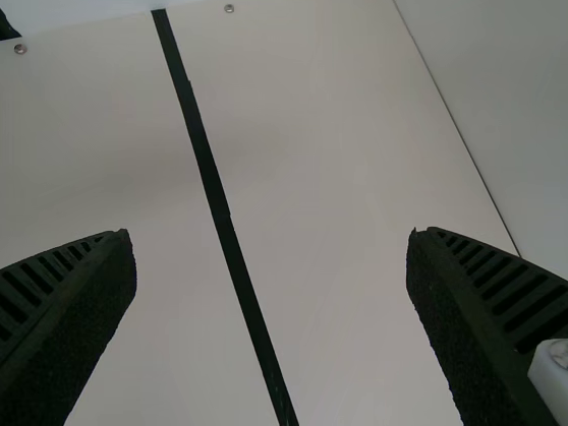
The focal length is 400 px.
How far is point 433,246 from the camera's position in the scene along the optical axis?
0.331 feet

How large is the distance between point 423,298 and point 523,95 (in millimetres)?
383

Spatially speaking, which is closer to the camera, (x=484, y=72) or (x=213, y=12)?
(x=484, y=72)

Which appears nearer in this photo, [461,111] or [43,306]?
[43,306]

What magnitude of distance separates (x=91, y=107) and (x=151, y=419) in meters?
0.344

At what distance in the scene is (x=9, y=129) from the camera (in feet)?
1.491

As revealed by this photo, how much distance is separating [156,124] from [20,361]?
0.433 meters

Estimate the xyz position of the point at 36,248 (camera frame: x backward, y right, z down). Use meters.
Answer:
(-0.416, -0.254, 0.037)

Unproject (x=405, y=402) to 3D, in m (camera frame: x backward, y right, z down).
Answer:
(-0.393, 0.122, 0.190)

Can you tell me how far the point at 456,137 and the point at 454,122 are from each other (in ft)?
0.080

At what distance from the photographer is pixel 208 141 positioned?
0.467 meters

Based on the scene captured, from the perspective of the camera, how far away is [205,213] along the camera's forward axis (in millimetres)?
440

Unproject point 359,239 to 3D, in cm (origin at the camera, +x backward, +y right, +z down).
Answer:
(-44.3, 8.5, 2.9)

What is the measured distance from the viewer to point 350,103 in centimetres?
49.7

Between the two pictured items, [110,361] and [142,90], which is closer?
[110,361]

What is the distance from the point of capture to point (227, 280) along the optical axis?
419 mm

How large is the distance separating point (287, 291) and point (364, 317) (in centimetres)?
8.6

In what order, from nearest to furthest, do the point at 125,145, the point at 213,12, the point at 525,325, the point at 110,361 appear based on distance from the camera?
the point at 525,325, the point at 110,361, the point at 125,145, the point at 213,12

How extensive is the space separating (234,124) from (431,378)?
0.353 metres

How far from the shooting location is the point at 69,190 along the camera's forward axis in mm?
437

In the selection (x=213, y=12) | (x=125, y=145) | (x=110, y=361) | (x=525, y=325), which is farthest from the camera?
(x=213, y=12)

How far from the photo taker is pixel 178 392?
383 millimetres

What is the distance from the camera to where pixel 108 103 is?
18.62 inches
